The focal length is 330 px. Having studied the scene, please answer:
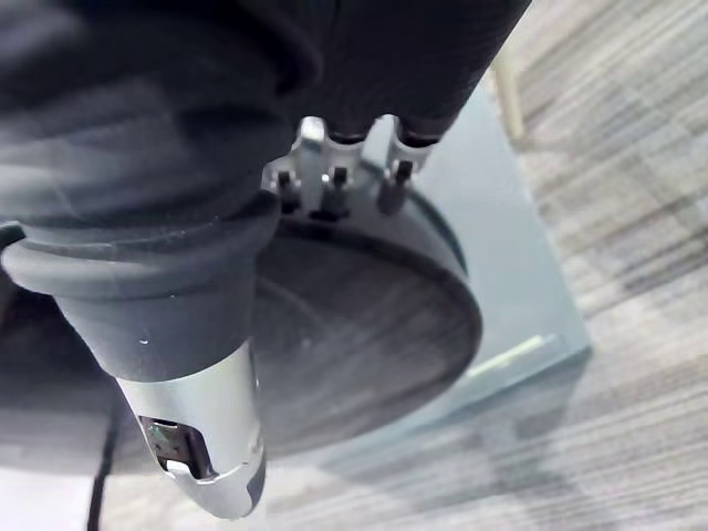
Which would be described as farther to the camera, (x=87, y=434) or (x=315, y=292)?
(x=87, y=434)

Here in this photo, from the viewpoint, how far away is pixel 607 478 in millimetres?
419

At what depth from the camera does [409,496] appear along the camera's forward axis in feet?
1.908

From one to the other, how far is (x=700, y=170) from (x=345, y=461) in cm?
76.8

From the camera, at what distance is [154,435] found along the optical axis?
0.290ft

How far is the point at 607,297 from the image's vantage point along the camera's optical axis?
0.484m

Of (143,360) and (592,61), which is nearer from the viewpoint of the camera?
(143,360)

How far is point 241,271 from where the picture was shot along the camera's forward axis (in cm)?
6.9

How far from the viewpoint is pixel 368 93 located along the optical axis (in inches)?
2.83

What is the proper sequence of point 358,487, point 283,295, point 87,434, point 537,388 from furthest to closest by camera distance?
point 358,487 → point 537,388 → point 87,434 → point 283,295

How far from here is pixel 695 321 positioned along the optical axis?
41.2 centimetres

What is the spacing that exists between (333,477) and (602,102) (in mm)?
879

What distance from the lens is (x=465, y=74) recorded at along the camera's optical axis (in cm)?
6.7

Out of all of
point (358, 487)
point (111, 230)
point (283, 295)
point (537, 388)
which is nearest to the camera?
point (111, 230)

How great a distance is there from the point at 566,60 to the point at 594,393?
2.063 feet

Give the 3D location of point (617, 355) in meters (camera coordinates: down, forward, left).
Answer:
(0.104, 0.454, -0.372)

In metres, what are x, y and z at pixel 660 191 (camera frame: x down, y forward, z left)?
(-0.128, 0.484, -0.463)

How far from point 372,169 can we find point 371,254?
0.032m

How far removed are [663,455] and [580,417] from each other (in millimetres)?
91

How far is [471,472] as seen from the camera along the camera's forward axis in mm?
527

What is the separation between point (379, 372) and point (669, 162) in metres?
0.597

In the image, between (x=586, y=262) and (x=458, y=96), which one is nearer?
(x=458, y=96)

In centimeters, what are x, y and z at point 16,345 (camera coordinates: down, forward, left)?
(3.9, 19.4, 19.3)
